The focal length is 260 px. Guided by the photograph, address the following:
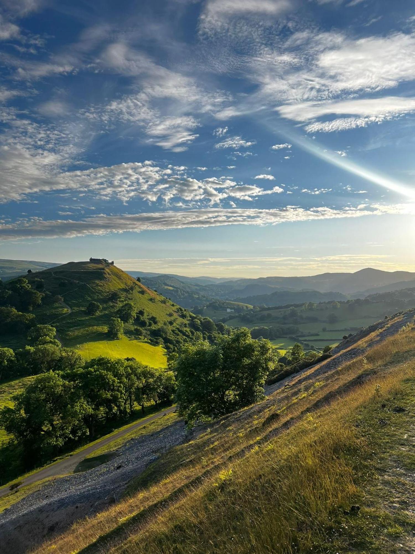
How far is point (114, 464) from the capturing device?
1549 inches

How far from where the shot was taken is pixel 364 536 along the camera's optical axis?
228 inches

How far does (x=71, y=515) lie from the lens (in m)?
24.5

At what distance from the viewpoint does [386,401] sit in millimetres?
13000

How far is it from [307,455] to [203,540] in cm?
415

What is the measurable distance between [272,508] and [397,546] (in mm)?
3071

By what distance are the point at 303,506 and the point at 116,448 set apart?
180 ft

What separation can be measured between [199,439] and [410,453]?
1001 inches

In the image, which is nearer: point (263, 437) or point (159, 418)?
point (263, 437)

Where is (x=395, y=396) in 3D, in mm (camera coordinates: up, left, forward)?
(-6057, -9531, 13359)

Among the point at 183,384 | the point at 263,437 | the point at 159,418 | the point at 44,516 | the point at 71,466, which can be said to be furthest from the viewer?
the point at 159,418

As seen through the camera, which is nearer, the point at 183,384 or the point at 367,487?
the point at 367,487

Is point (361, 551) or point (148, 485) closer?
point (361, 551)

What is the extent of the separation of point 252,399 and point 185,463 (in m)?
19.8

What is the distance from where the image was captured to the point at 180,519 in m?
9.55

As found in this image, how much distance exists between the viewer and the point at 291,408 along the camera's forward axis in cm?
2192

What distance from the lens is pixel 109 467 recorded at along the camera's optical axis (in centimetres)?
3841

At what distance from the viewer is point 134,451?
42.2 meters

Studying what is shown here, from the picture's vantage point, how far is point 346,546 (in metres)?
5.59

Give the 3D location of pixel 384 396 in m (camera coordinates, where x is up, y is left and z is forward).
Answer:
(-6.16, -9.16, 13.62)

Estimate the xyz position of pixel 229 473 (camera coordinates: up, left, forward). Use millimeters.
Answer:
(-8478, -963, 11414)

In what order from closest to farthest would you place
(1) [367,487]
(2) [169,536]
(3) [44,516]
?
(1) [367,487] < (2) [169,536] < (3) [44,516]

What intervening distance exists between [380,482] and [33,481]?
58.6 m
